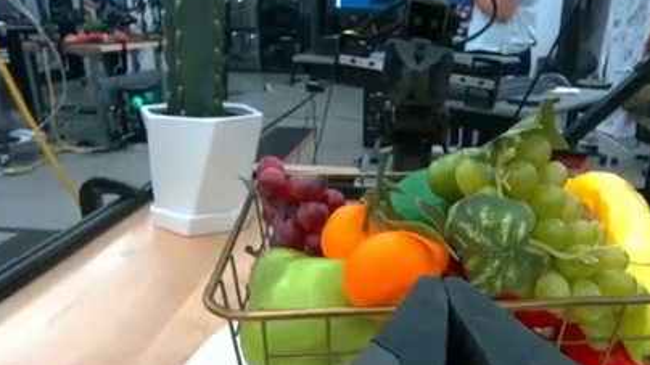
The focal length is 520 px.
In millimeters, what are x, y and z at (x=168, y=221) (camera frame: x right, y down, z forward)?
(-184, 47, 650)

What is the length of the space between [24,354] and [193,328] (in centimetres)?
12.0

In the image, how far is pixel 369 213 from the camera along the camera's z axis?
0.933 feet

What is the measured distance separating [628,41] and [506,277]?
5.742 m

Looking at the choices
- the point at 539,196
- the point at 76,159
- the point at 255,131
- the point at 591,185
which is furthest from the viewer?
the point at 76,159

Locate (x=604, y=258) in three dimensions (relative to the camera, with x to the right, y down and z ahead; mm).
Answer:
(137, 37, 238)

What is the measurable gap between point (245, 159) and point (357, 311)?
17.61 inches

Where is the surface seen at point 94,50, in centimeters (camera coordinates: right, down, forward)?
(-199.3, -114.3, 494.3)

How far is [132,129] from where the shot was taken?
512.1cm

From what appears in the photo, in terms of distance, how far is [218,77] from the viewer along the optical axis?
2.077 feet

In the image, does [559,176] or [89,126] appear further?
[89,126]

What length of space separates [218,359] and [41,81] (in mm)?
5044

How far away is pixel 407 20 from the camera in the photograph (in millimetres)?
596

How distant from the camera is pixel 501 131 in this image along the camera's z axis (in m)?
1.198

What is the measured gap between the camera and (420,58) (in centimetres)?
55.8

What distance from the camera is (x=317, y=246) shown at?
1.111 ft

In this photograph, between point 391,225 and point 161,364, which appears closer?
point 391,225

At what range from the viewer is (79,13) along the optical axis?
5.243 metres

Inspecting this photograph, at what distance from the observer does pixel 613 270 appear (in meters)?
0.237

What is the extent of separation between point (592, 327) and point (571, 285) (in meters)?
0.027

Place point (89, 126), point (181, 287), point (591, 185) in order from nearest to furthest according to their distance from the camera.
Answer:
point (591, 185) < point (181, 287) < point (89, 126)

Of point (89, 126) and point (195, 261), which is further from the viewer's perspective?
point (89, 126)

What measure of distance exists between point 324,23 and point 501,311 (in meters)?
1.440
